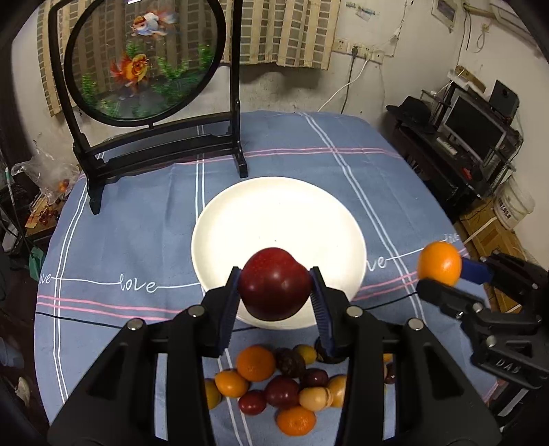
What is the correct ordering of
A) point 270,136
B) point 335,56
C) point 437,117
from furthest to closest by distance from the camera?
point 437,117 → point 335,56 → point 270,136

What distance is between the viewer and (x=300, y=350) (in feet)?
0.706

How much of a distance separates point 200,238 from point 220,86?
0.894m

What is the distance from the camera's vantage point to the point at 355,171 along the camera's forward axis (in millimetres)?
435

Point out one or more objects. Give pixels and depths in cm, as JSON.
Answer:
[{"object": "blue checked tablecloth", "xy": [120, 240], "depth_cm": 29.4}, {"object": "white plate", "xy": [278, 212], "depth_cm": 35.5}, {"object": "orange", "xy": [439, 262], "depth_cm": 10.6}, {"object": "dark red apple", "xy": [274, 283], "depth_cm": 9.6}, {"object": "round goldfish panel", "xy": [144, 58], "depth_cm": 22.2}]

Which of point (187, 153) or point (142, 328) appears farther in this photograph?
point (187, 153)

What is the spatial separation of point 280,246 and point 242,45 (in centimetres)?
83.0

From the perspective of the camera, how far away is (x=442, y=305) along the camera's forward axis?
92 mm

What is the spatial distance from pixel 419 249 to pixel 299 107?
990mm

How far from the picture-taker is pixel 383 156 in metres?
0.483

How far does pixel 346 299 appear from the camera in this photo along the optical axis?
3.37 inches

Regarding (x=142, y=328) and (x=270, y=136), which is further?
(x=270, y=136)

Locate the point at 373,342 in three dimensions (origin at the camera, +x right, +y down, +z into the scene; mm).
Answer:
(34, 43, 57)

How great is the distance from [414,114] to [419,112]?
3.3 centimetres

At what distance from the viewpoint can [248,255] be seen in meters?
0.303

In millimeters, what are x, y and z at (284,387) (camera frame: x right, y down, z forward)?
(11, 187, 175)

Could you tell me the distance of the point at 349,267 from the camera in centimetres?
29.3

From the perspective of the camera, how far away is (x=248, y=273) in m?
0.102
